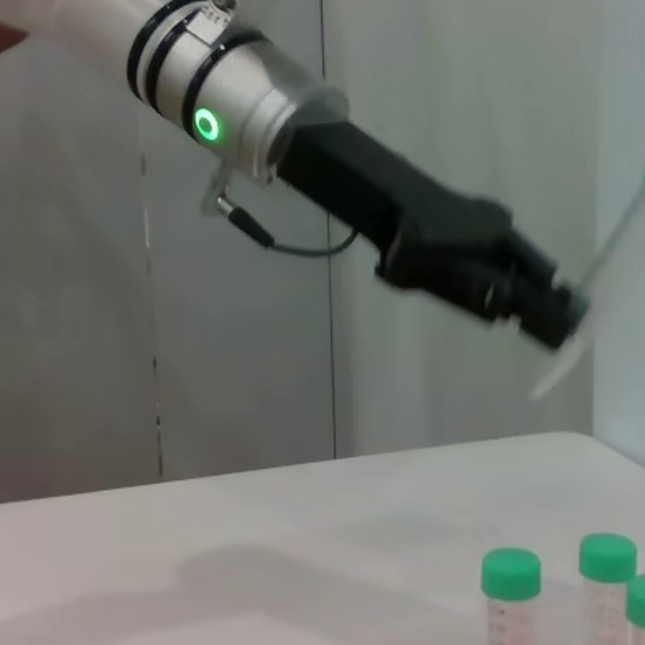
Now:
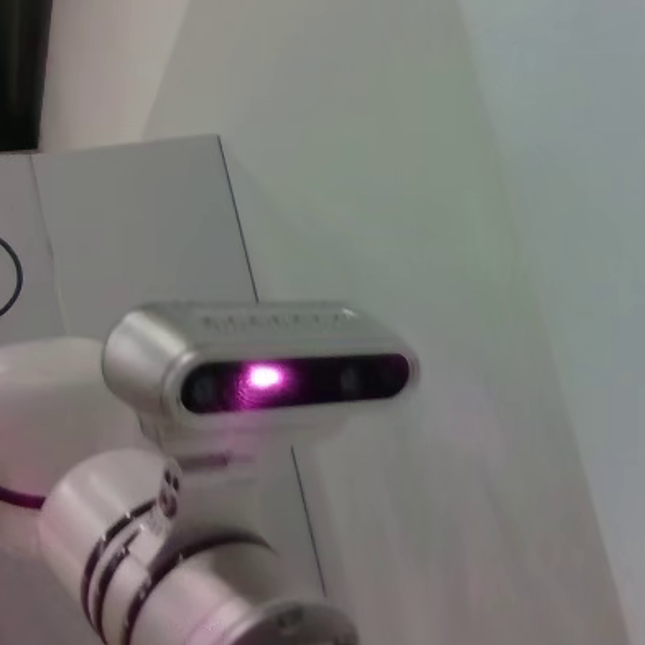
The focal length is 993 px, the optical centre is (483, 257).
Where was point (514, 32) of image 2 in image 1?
out of view
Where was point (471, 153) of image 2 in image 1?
out of view
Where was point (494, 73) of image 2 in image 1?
out of view
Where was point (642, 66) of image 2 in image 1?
out of view
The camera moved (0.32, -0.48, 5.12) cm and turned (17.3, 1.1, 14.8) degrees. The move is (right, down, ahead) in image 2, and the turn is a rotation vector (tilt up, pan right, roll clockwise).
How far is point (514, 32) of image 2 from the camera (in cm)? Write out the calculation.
Same point in image 1: out of view, so can't triangulate
Depth ≈ 69.2 cm
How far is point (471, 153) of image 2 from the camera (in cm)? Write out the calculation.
Same point in image 1: out of view, so can't triangulate
Depth ≈ 77.1 cm
